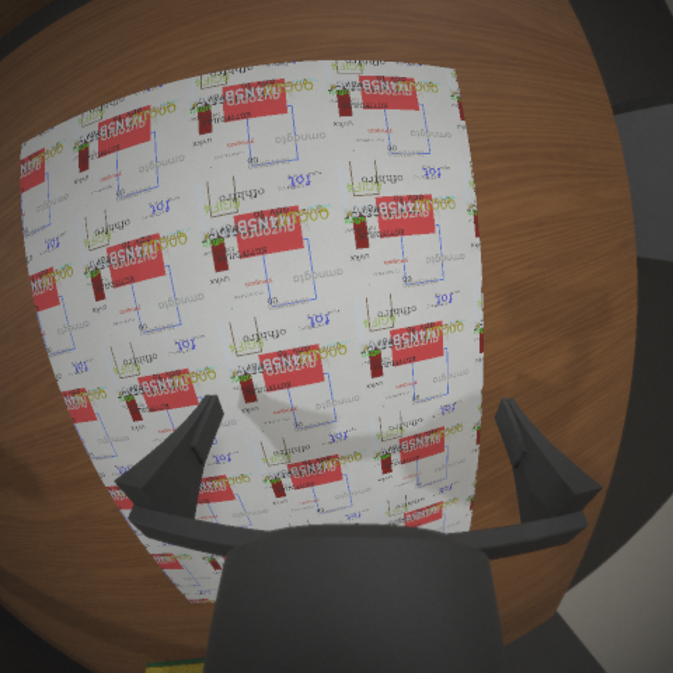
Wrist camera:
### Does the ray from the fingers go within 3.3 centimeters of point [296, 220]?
no

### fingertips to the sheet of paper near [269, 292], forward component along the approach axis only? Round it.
3 centimeters

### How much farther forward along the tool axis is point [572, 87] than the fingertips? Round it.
11 centimeters

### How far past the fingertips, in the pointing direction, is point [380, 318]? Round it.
4 centimeters

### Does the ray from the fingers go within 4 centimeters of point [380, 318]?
yes

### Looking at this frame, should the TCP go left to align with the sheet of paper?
yes

